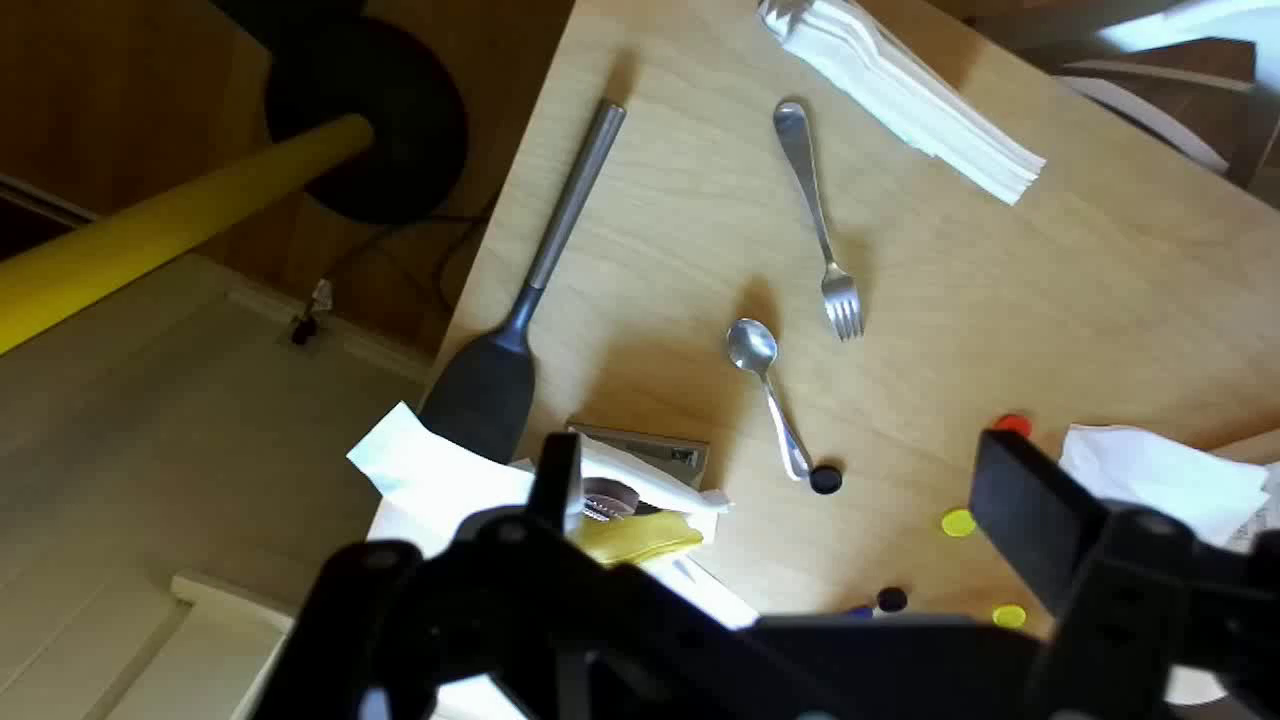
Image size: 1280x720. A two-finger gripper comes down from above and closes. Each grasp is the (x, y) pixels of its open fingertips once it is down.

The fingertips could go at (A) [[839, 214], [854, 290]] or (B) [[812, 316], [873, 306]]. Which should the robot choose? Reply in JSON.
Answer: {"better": "B", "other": "finger_hits_object"}

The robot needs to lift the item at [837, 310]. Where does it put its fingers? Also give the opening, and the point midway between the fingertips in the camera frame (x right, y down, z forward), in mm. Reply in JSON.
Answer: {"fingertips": [[812, 307], [868, 295]], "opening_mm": 47, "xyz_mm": [164, -53, 619]}

